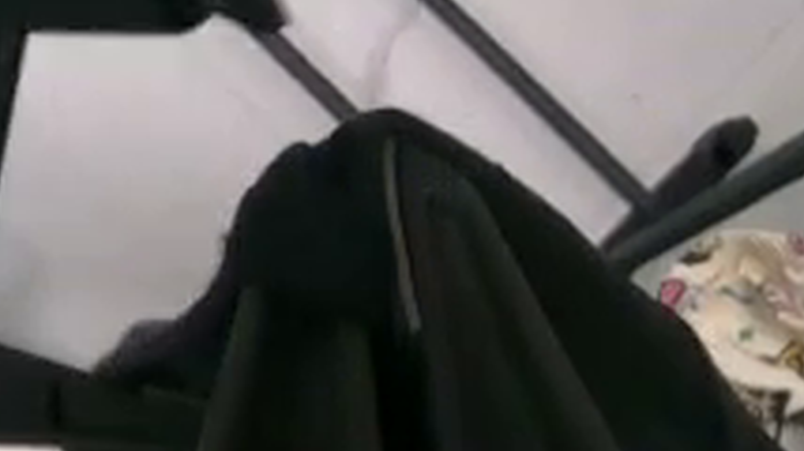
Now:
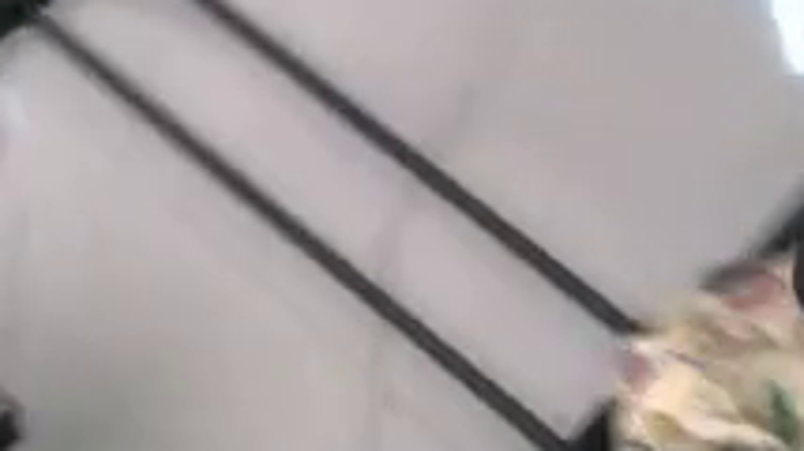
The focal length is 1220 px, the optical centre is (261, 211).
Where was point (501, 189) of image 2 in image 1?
[506, 10]
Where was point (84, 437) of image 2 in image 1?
[43, 257]
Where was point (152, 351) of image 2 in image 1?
[119, 167]
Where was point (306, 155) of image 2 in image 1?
out of view
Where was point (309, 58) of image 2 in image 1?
out of view
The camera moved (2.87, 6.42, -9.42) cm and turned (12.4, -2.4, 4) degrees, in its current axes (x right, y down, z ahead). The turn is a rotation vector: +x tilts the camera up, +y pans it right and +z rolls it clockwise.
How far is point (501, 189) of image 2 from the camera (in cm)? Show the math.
Same point in image 1: (506, 10)
Lens distortion: small
Without the rotation = (506, 10) rotated by (-12.4, 2.4, -4) degrees = (551, 257)
Disparity in y = 257 - 189 = 68 px
Pixels from centre = 257 - 211 = 46 px
Depth = (focal length * move down - pixels from centre * move ahead) / disparity = (1220 * 6.42 - 46 * (-9.42)) / 68 = (7832.4 - (-433.32)) / 68 = 8265.72 / 68 = 121.6 cm
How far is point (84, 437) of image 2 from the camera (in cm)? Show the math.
Same point in image 1: (43, 257)
Lens distortion: small
Without the rotation = (43, 257) rotated by (-12.4, 2.4, -4) degrees = (102, 540)
Disparity in y = 540 - 437 = 103 px
Pixels from centre = 540 - 211 = 329 px
Depth = (focal length * move down - pixels from centre * move ahead) / disparity = (1220 * 6.42 - 329 * (-9.42)) / 103 = (7832.4 - (-3099.18)) / 103 = 10931.58 / 103 = 106.1 cm
